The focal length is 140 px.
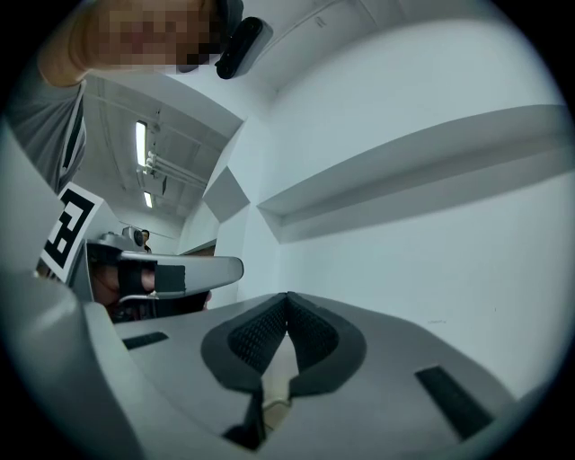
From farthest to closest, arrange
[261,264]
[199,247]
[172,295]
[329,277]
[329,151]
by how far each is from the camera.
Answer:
[199,247] → [261,264] → [329,277] → [329,151] → [172,295]

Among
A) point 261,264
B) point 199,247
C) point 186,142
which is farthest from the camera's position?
point 186,142

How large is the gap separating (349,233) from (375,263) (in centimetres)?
13.0

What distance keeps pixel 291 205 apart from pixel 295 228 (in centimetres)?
10.7

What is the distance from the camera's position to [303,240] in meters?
0.563

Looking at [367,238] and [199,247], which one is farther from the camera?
[199,247]

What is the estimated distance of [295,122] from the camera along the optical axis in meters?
0.595

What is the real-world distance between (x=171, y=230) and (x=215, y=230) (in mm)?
4365

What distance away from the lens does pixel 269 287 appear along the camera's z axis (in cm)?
55.1

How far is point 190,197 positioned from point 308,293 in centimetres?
410.5

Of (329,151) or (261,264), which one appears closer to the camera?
(329,151)

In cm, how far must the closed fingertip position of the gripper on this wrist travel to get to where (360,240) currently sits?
37.9

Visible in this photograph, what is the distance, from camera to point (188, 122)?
1446 millimetres

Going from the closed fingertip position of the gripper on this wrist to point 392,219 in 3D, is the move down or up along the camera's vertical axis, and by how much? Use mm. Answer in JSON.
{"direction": "up", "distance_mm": 79}

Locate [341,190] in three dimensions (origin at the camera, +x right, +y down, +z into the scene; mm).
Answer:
(197, -138, 469)

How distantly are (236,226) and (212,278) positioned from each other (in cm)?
54.5

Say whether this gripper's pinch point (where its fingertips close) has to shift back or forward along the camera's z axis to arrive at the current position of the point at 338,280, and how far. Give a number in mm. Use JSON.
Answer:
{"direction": "forward", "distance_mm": 307}

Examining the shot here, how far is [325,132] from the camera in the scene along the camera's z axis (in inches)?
16.35

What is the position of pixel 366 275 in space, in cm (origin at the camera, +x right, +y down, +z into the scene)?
(23.2, 13.9, 36.0)

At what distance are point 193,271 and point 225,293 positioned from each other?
52.2cm

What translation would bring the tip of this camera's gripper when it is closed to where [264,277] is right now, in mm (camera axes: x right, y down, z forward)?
(-91, 151, 441)

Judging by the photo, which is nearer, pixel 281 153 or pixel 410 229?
pixel 410 229

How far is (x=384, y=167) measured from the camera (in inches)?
13.13

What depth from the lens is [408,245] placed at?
30.0 centimetres

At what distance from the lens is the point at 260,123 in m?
0.760

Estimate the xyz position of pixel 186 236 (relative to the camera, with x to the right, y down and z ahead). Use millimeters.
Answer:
(-2240, 182, 2595)

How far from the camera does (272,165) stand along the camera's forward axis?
1.973ft
